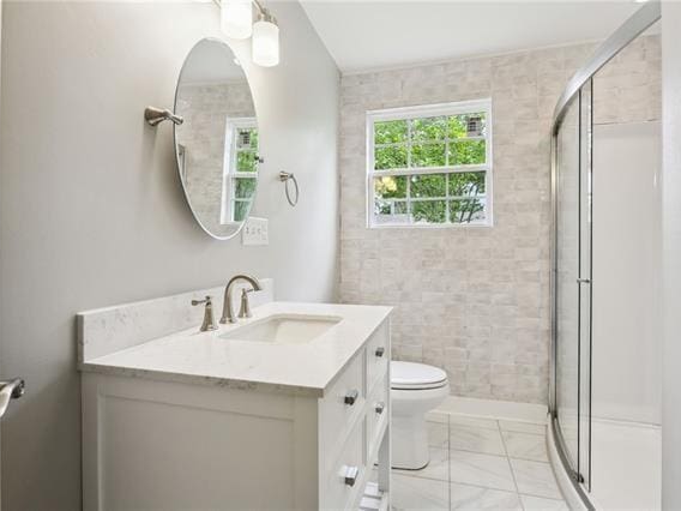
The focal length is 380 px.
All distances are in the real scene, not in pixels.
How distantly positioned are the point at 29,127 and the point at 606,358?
2988mm

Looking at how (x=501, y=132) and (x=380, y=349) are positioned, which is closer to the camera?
(x=380, y=349)

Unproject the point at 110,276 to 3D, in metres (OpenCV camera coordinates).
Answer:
(-0.56, 0.05, 0.94)

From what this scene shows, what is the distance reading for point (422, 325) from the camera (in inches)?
104

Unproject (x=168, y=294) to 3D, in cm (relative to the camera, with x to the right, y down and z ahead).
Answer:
(-51, 11, 113)

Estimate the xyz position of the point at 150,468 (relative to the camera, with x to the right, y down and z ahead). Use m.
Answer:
(-0.40, 0.45, 0.81)

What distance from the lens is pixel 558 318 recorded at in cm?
232

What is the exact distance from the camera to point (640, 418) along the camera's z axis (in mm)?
2351

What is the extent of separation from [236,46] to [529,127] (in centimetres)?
187

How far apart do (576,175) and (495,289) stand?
0.84m

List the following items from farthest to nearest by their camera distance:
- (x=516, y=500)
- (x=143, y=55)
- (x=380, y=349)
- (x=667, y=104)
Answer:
(x=516, y=500)
(x=380, y=349)
(x=143, y=55)
(x=667, y=104)

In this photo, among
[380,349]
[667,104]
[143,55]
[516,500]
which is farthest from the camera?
[516,500]

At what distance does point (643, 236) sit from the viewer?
2.34 m

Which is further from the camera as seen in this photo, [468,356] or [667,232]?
[468,356]

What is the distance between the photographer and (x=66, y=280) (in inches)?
32.9

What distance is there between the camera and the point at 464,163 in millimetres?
2639

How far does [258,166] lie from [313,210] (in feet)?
2.34

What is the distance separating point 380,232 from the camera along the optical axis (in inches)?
108

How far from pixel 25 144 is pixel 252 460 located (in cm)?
76

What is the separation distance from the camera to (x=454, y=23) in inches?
86.9

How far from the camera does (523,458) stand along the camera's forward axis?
2.07 metres

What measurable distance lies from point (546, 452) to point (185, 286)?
6.99 ft

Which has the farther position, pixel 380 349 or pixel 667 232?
pixel 380 349
